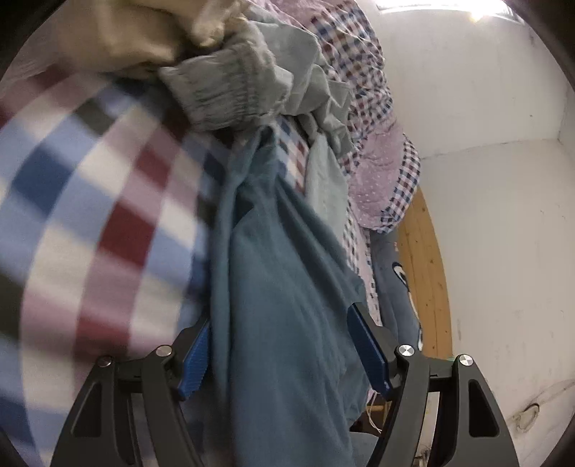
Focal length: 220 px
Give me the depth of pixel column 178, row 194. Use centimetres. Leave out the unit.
11.9

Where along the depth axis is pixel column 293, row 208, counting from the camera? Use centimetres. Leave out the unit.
19.4

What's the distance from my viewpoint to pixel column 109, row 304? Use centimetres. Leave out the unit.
6.6

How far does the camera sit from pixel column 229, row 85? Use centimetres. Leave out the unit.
11.4

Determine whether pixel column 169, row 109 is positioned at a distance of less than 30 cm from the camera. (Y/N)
Y.

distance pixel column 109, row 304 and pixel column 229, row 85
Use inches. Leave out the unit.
5.6

